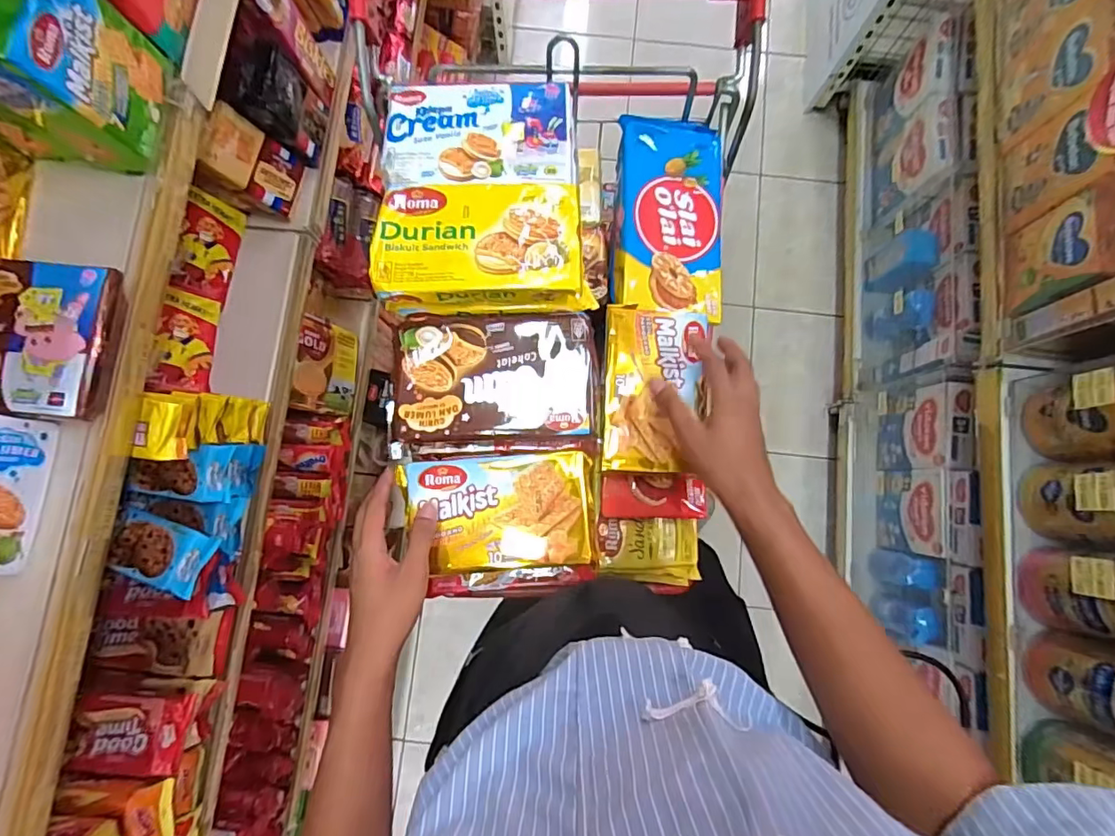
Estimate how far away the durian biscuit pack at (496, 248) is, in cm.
52.7
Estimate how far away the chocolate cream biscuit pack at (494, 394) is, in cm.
54.0
